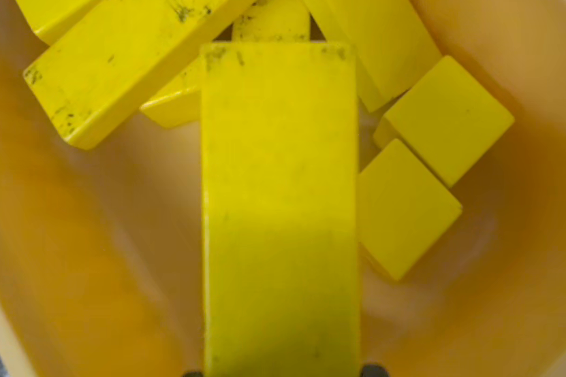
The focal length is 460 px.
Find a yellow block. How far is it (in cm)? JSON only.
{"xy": [278, 135], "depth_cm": 8.4}
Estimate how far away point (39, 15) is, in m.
0.165
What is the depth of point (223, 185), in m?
0.083
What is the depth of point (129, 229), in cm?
17.5
